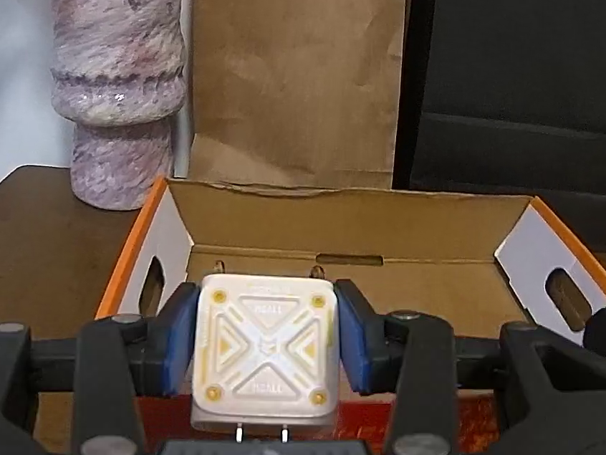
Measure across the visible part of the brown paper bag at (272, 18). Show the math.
Physical size ≈ 21.3 cm
Edge pixels: (192, 14), (403, 25)
Apparent size = √((403 - 192)² + (25 - 14)²) = 211 px
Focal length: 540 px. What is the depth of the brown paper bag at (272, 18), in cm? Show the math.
Depth = focal length × physical size / apparent size = 540 × 21.3 / 211 = 54.5 cm
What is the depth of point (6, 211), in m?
0.51
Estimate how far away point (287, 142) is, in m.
0.53
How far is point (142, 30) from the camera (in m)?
0.46
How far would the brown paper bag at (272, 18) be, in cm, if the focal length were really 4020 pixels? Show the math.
Depth = focal length × physical size / apparent size = 4020 × 21.3 / 211 = 405.8 cm
